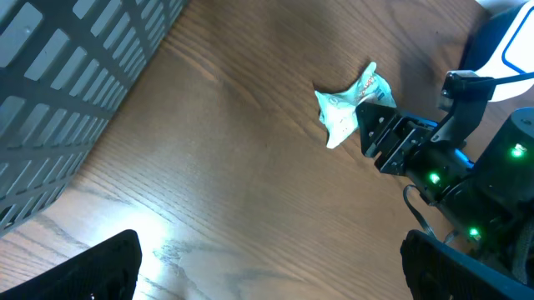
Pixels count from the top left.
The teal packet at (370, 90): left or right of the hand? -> right
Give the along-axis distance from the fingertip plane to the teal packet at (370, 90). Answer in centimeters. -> 30.8 centimeters
